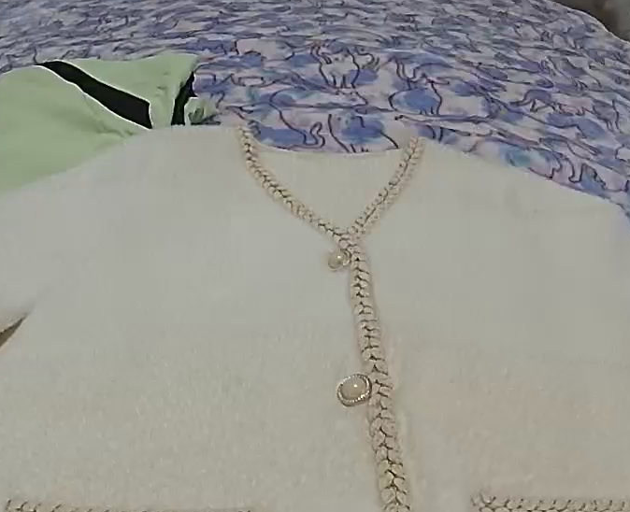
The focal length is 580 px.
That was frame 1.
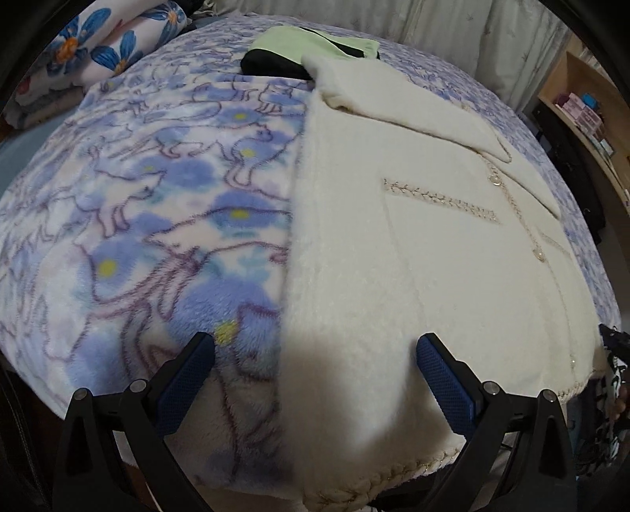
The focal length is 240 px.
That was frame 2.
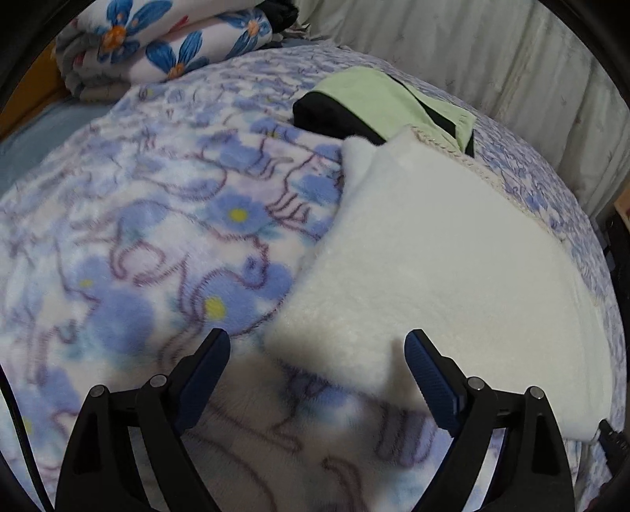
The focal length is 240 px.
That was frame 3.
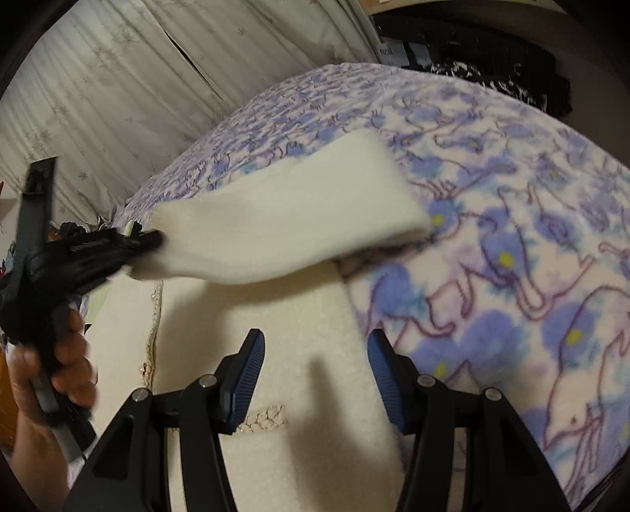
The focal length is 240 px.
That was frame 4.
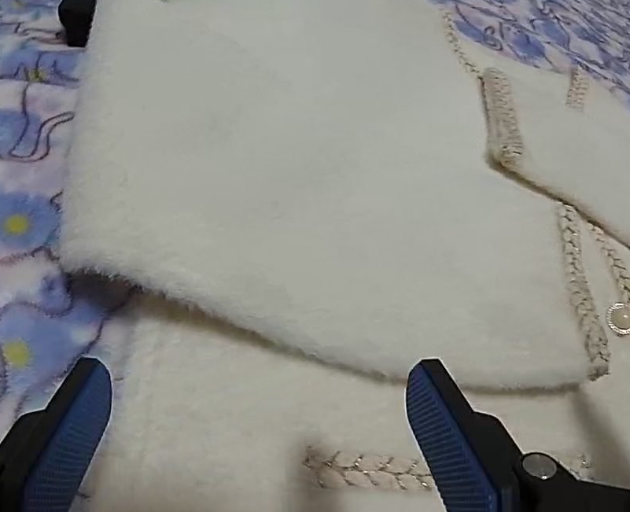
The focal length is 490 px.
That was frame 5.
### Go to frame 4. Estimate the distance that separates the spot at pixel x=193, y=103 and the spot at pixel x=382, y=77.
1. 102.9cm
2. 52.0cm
1

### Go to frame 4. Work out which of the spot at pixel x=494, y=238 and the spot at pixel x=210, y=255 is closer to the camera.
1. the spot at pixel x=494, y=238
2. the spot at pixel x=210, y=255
1

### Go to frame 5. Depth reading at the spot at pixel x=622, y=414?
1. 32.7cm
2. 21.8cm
2

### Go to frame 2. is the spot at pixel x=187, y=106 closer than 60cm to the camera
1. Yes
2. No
1

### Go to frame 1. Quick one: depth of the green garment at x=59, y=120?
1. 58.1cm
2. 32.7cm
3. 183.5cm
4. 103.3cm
1

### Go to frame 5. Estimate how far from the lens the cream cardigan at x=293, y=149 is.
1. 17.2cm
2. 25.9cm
2

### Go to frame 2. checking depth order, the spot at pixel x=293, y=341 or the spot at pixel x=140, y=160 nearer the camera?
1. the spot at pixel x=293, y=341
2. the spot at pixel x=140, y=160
1

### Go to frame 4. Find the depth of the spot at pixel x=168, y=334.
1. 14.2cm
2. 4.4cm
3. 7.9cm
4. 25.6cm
4

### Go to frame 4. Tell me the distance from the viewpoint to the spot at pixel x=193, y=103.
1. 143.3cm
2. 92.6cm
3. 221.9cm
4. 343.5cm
2

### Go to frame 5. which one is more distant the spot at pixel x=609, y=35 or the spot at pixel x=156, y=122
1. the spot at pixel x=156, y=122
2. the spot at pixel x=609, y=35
2

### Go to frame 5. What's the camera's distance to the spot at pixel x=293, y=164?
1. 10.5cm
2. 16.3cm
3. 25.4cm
3

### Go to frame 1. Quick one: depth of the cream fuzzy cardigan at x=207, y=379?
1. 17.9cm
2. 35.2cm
2

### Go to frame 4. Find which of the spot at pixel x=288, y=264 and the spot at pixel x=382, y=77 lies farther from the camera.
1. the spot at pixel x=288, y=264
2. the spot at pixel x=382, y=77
2

